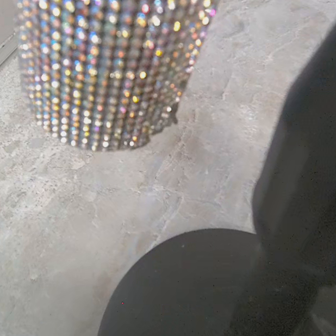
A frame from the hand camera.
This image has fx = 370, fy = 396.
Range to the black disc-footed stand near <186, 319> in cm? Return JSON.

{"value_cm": 15.9}

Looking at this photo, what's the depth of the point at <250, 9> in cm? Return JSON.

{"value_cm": 32.8}

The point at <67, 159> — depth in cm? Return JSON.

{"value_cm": 22.7}

